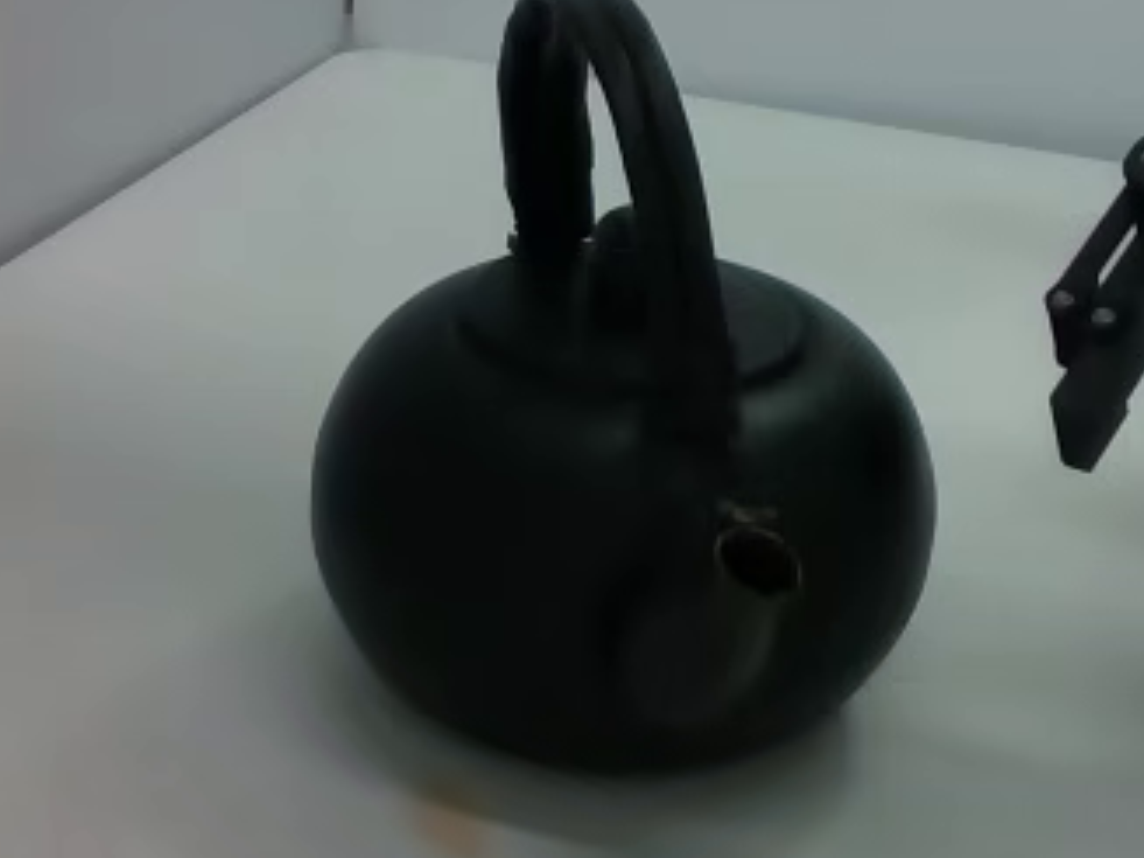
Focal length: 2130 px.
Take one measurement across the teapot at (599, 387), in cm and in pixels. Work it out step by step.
True span: about 11.8 cm
Edge pixels: (412, 300), (929, 542)
Apparent span = sqrt((929 - 412)^2 + (542 - 300)^2) = 571 px
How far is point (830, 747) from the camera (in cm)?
46.1
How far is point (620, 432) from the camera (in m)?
0.39
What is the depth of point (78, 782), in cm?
43.1
